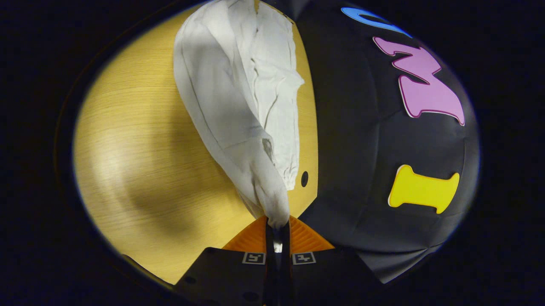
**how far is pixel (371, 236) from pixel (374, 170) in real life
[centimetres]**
36.2 cm

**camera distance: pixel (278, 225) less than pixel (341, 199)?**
yes

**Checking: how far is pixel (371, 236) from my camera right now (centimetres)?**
38.8 cm

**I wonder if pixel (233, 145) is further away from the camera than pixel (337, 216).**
no

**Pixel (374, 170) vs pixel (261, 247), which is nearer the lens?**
pixel (261, 247)

